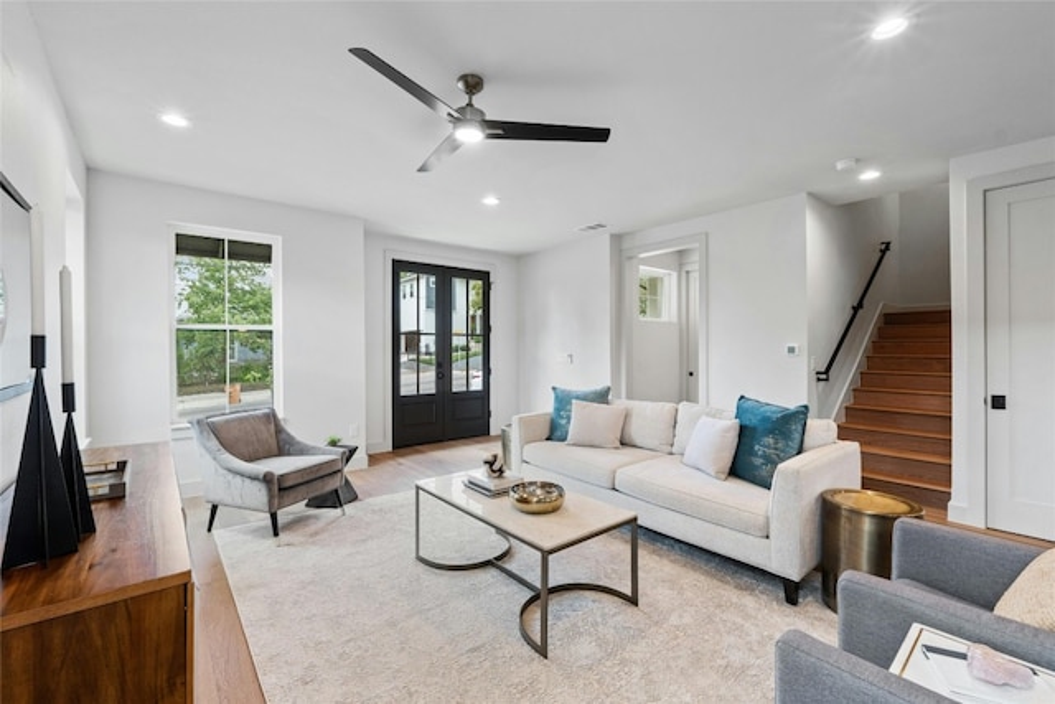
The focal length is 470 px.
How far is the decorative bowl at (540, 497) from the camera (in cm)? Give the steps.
Opposite edges: (509, 496), (564, 496)
Actual size ≈ 27.7 cm
Size in the image = 564 - 509 = 55 px
Distance = focal length × actual size / size in the image = 470 × 27.7 / 55 = 236.7 cm
